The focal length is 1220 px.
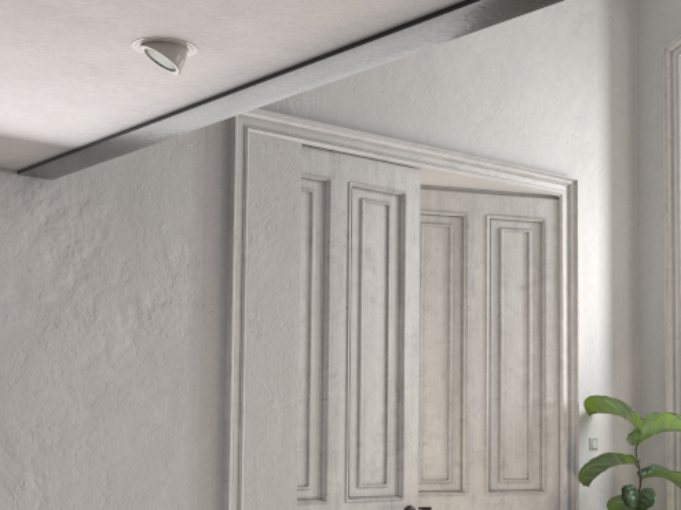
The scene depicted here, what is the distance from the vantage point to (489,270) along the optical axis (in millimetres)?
7056

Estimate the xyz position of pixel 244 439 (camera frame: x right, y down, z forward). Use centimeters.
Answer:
(-45, 86, 570)

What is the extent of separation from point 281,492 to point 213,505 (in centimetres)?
37

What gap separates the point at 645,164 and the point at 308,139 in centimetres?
256

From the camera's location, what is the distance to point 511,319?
705cm

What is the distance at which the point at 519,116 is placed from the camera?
706 centimetres

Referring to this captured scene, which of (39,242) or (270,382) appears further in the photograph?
(270,382)

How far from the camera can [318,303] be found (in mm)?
6096

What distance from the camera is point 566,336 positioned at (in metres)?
7.10

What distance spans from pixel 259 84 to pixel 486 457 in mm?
3644

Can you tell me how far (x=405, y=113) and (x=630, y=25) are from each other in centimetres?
209

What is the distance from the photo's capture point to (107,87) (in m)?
3.95

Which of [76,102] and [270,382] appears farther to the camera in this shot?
[270,382]

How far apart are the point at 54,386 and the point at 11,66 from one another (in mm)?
1812

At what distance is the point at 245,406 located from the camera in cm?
573

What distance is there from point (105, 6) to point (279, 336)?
9.42 ft

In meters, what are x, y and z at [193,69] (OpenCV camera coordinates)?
(-0.43, -0.54, 3.73)

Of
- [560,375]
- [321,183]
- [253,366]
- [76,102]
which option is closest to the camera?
[76,102]

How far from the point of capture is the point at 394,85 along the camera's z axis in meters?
6.50

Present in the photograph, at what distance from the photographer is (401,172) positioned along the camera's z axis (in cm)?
649

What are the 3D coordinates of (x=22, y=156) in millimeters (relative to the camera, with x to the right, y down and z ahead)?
(-1219, -375, 4928)

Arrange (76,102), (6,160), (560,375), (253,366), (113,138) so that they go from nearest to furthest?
1. (76,102)
2. (113,138)
3. (6,160)
4. (253,366)
5. (560,375)

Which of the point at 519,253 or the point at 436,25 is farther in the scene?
the point at 519,253
